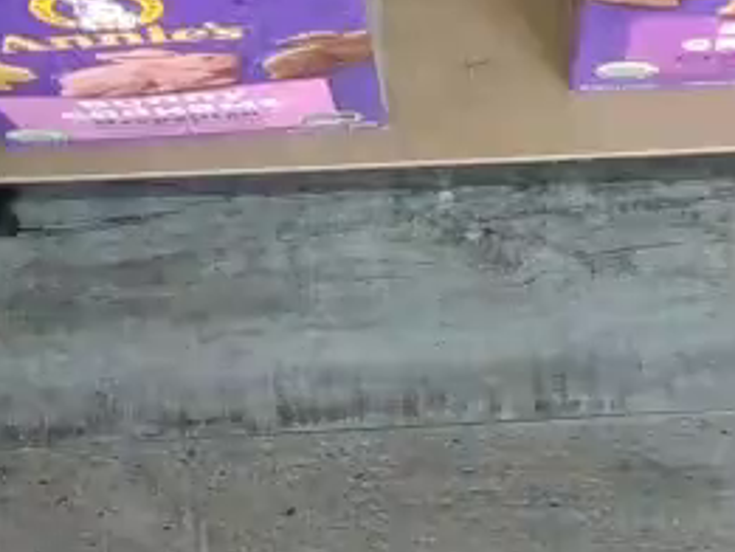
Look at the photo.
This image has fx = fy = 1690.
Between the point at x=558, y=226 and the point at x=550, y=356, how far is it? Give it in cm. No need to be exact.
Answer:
~5 centimeters
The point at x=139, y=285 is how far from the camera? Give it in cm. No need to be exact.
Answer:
~67 centimeters
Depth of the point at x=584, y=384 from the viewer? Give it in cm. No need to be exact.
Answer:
~65 centimeters
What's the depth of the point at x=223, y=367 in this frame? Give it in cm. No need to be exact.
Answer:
~66 centimeters
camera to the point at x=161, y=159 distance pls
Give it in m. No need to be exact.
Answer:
~0.61 meters
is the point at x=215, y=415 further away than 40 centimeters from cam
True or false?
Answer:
true
